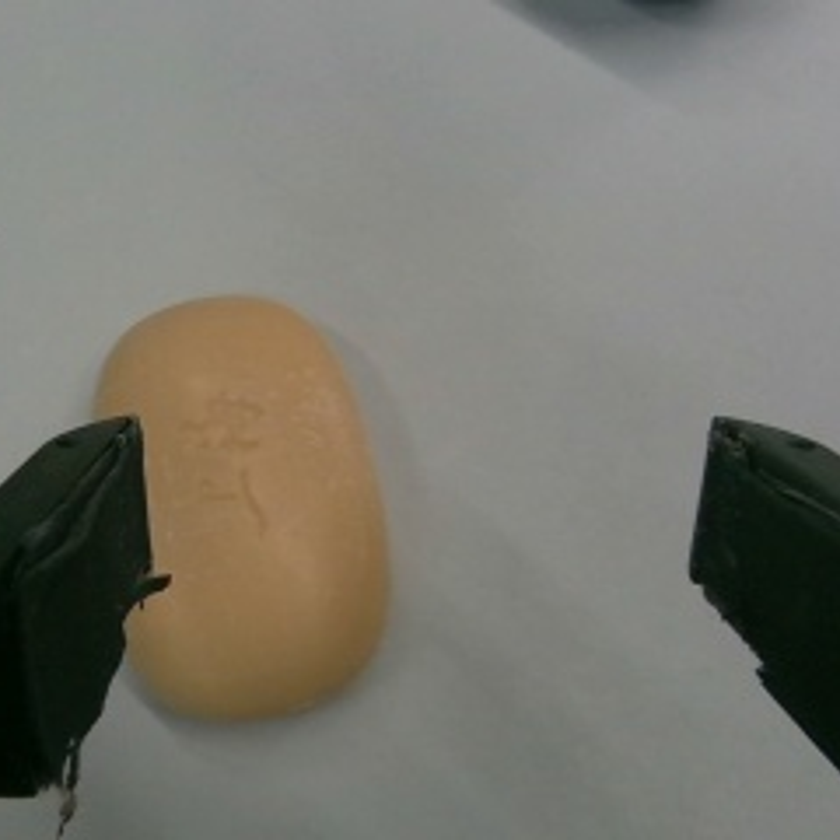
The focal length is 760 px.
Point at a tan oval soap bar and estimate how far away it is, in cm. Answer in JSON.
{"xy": [257, 638], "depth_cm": 14.0}
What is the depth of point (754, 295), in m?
0.203
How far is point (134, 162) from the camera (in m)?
0.215
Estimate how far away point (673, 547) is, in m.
0.174
